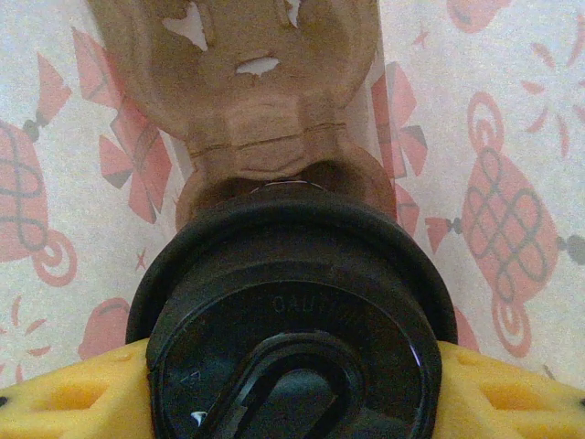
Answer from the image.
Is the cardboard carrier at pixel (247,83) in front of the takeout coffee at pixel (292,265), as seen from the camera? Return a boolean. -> False
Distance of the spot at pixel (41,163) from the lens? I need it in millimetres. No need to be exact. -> That's 101 mm.
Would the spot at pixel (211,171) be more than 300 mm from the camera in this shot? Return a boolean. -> False
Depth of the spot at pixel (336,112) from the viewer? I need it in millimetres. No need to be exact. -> It's 156 mm away.
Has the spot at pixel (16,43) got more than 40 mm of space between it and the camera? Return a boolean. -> True
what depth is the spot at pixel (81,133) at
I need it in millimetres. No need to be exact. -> Depth: 119 mm.
